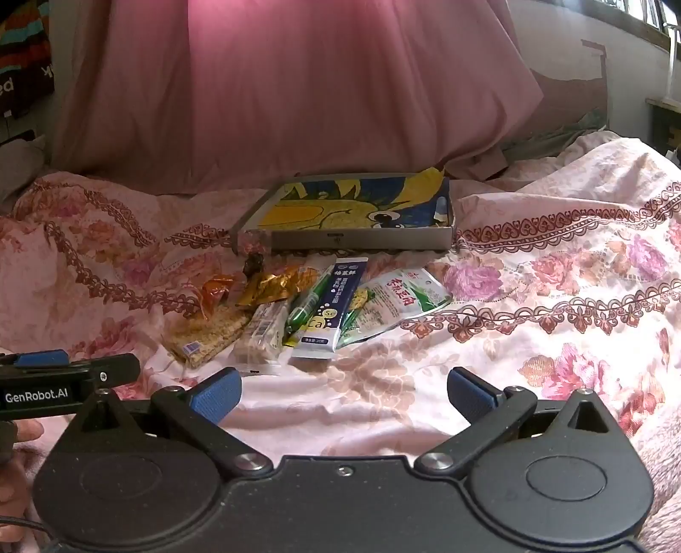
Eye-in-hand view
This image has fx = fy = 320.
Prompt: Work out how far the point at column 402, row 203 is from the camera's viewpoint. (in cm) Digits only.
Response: 57.5

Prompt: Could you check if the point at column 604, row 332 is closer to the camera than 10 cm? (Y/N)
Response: N.

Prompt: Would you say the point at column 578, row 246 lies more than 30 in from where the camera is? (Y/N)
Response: N.

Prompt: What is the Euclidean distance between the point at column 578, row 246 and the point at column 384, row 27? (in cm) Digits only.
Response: 55.1

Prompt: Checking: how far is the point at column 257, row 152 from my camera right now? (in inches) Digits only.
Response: 30.9

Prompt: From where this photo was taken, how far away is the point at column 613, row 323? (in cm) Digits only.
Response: 29.0

